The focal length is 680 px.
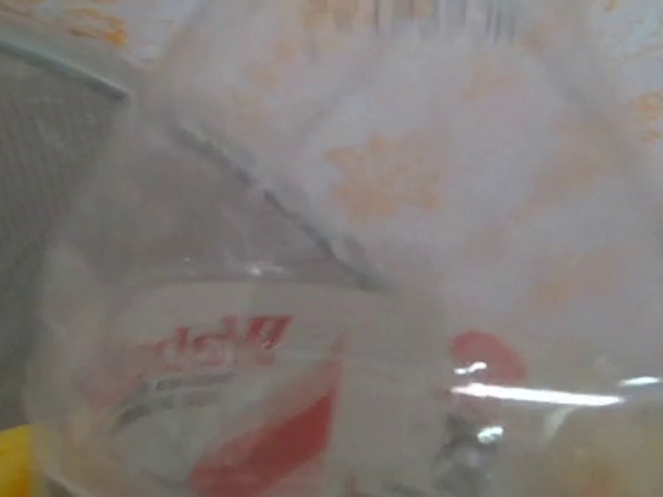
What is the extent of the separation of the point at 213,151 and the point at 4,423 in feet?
0.45

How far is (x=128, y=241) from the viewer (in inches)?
7.50

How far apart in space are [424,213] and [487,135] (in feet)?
0.12

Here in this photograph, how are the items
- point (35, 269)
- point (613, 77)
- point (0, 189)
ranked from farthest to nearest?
point (613, 77) > point (35, 269) > point (0, 189)

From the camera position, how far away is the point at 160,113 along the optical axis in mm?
193

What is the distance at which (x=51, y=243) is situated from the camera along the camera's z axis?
204 mm

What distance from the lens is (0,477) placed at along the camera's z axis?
7.5 centimetres

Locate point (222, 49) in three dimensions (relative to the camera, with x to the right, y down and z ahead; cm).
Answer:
(-3.2, -5.8, 19.5)

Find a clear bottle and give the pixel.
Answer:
[373, 307]

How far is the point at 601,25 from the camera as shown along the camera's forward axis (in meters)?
0.23

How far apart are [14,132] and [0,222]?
32 mm

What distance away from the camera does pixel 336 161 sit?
200mm

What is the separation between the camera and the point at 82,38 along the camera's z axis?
0.19 metres

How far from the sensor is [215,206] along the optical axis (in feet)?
0.63

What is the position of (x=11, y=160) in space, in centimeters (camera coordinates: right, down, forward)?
(-8.8, -2.4, 18.3)

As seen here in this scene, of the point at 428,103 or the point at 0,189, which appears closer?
the point at 0,189

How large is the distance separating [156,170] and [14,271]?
5.8 centimetres

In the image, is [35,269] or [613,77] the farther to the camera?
[613,77]
